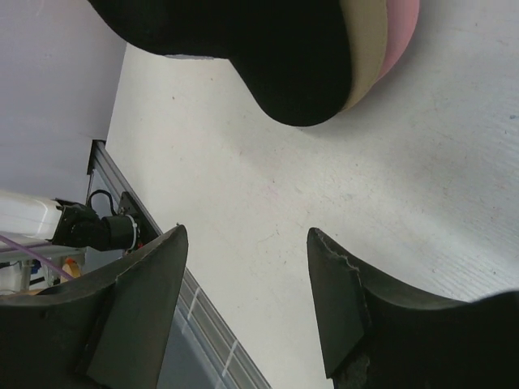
**Question:** Along the approach direction, how far must the gripper still advance to reach the tan brim @ <365, 15>?
**Answer:** 0.117 m.

**Question:** to reach the tan brim @ <365, 15> do the jaws go right? Reply YES or NO.
**Answer:** YES

